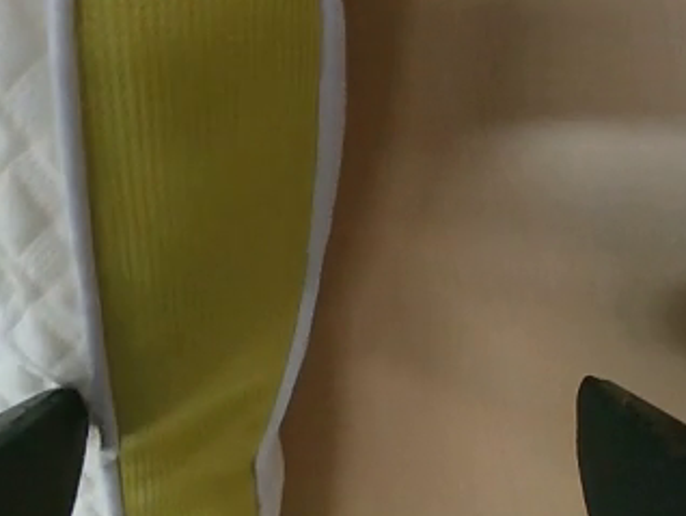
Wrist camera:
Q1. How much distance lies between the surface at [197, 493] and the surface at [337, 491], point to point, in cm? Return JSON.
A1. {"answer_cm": 11.2}

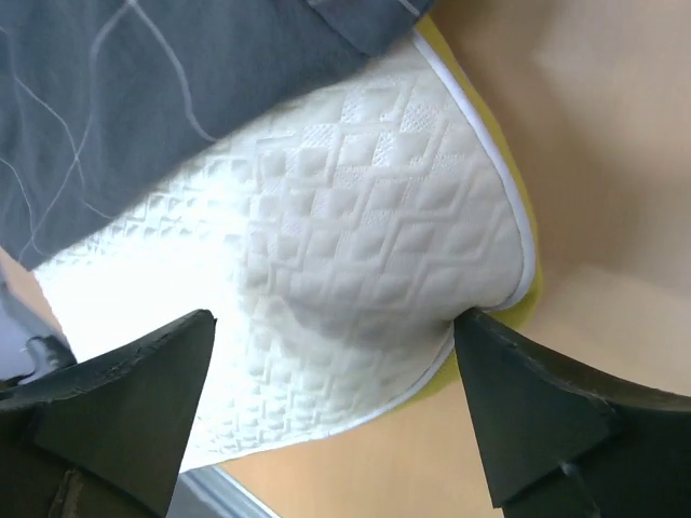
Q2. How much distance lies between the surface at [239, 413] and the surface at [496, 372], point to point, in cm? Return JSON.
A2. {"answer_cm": 12.0}

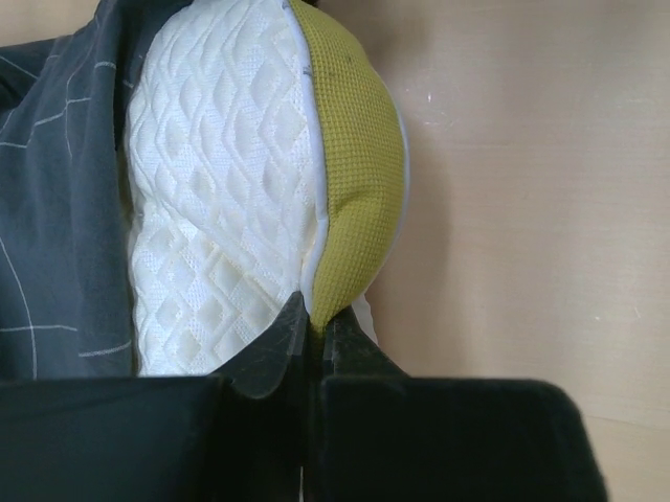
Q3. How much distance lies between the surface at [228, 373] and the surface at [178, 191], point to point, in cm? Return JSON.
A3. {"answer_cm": 11.2}

